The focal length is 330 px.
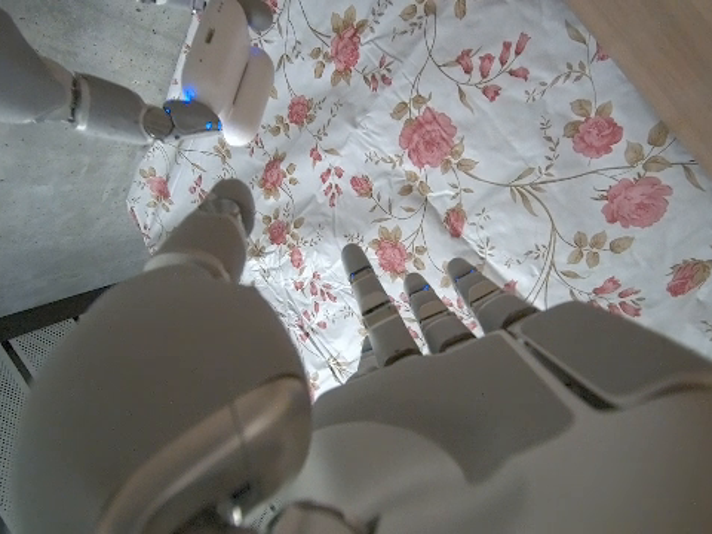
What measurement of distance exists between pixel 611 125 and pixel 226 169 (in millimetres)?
676

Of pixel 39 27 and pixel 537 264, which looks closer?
pixel 537 264

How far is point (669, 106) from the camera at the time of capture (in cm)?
33.2

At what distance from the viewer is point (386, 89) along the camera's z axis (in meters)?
0.509

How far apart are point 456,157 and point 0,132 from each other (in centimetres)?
91.5

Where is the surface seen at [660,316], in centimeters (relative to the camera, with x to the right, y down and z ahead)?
(38.2, 5.7, 40.5)

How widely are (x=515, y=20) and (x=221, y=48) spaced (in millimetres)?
407

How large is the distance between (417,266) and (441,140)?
0.182 m

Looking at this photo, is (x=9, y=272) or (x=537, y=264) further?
(x=9, y=272)

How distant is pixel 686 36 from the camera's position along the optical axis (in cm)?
24.9

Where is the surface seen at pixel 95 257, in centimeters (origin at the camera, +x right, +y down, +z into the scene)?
(-94.1, -3.1, 121.5)

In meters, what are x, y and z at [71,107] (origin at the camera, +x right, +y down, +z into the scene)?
(-0.116, -0.060, 0.139)

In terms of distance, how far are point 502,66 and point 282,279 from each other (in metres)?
0.500

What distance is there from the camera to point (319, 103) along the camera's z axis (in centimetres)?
57.9

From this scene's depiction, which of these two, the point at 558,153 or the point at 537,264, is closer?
the point at 558,153

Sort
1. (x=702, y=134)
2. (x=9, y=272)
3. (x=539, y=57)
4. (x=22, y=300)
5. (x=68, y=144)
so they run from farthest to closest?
(x=22, y=300)
(x=9, y=272)
(x=68, y=144)
(x=539, y=57)
(x=702, y=134)

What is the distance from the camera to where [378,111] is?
0.523 metres

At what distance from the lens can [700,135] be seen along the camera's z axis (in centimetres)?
31.8

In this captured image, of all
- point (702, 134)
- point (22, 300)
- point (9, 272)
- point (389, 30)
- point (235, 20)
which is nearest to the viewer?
point (235, 20)

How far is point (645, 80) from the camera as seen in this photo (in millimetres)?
338

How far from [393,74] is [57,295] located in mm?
1423

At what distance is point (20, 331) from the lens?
1.138 m

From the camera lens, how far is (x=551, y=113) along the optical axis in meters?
0.421
